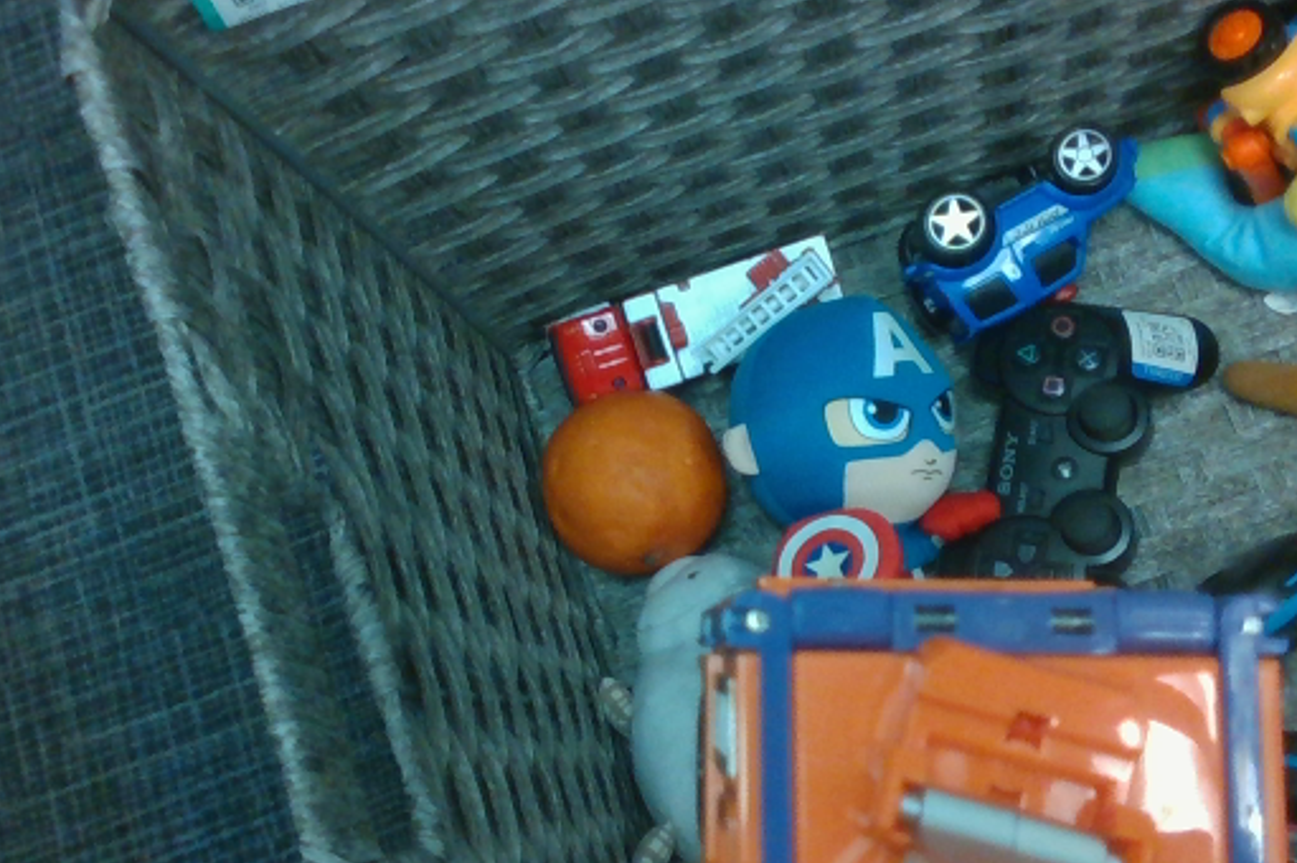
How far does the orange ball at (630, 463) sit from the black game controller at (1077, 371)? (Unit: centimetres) 10.4 cm
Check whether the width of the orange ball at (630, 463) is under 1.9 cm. no
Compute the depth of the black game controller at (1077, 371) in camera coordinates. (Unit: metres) Its depth is about 0.354 m.
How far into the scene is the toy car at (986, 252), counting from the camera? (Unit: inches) I'd say 13.8 in.
